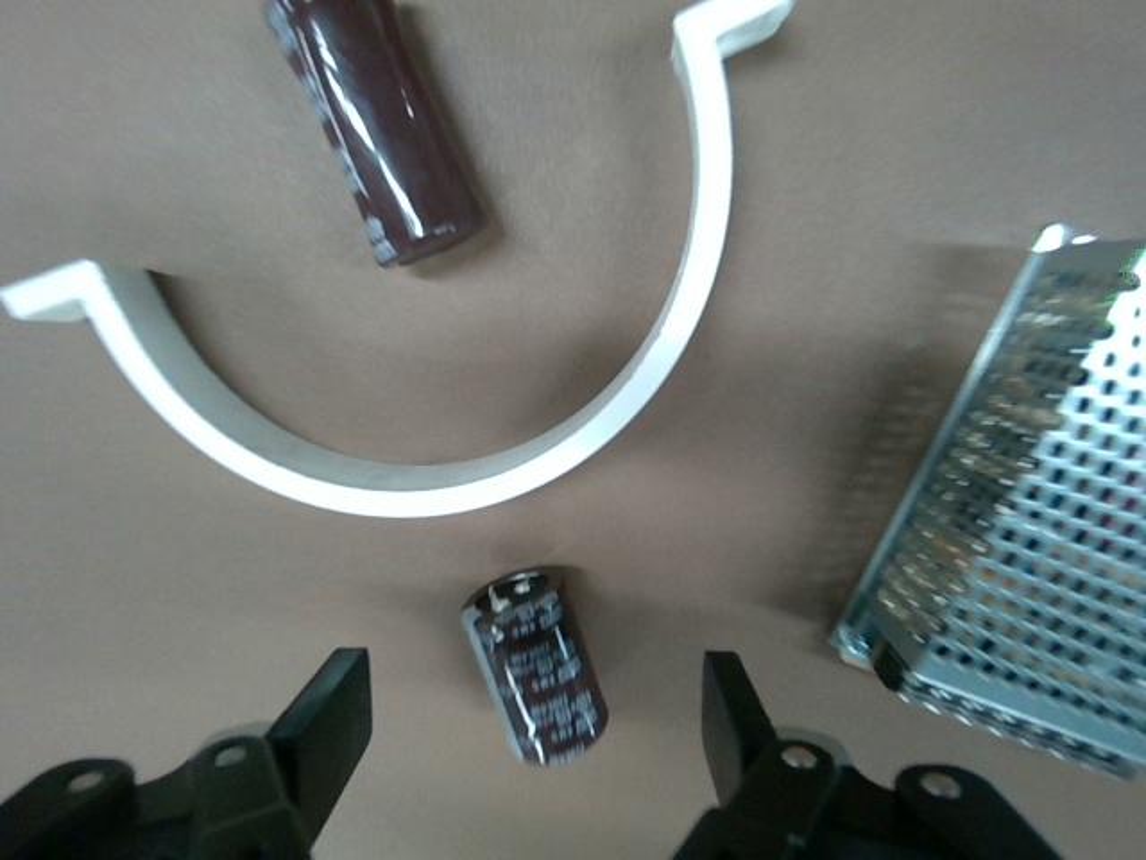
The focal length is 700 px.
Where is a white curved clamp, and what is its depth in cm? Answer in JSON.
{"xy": [448, 475], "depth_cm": 18.7}
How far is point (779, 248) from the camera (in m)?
0.181
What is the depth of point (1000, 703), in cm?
17.3
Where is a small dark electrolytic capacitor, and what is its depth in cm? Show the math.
Pixel: (538, 667)
Edges: (505, 575), (566, 761)
Size in the image = √((566 − 505)² + (761 − 575)²) = 196 px
Actual size ≈ 5.3 cm
Distance from the camera = focal length × actual size ÷ size in the image = 700 × 5.3 ÷ 196 = 18.9 cm
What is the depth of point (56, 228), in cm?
18.6
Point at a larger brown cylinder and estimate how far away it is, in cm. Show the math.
Pixel: (376, 128)
Edges: (329, 138), (425, 94)
Size in the image = √((425 − 329)² + (138 − 94)²) = 106 px
Actual size ≈ 2.4 cm
Distance from the camera = focal length × actual size ÷ size in the image = 700 × 2.4 ÷ 106 = 15.8 cm
